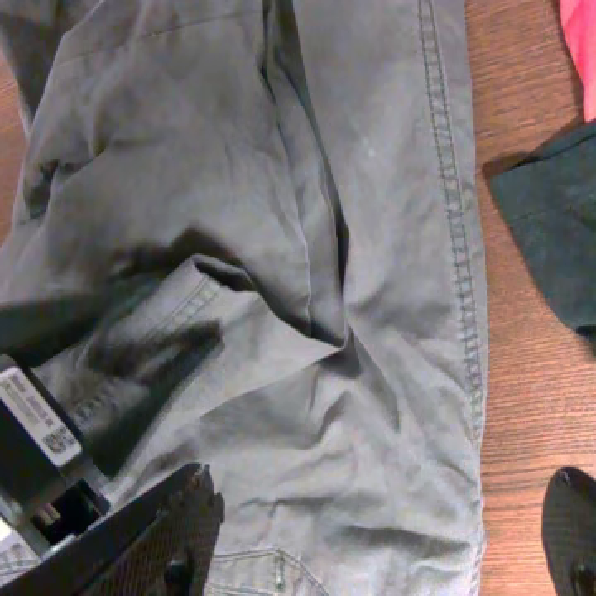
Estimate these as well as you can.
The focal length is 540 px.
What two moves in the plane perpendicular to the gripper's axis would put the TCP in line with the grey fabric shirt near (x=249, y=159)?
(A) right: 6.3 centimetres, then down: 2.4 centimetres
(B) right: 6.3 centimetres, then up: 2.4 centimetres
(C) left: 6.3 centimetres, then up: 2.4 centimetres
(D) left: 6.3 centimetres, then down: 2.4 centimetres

C

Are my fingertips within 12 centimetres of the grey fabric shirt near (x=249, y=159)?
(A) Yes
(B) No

B

